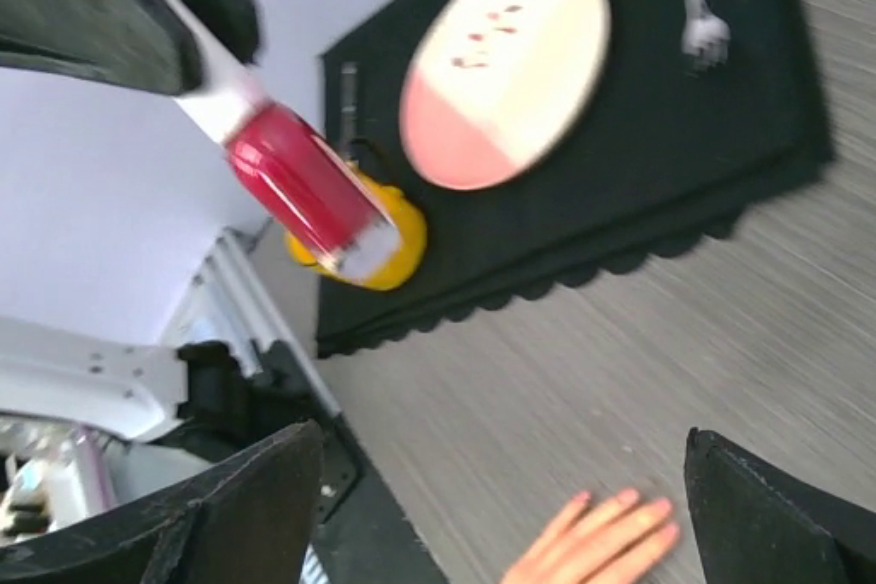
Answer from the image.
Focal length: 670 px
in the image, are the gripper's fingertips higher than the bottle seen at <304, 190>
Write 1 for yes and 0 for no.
0
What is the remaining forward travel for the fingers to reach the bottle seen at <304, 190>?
roughly 4.2 centimeters
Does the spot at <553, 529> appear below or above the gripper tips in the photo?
below
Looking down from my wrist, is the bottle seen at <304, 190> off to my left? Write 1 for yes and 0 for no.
1
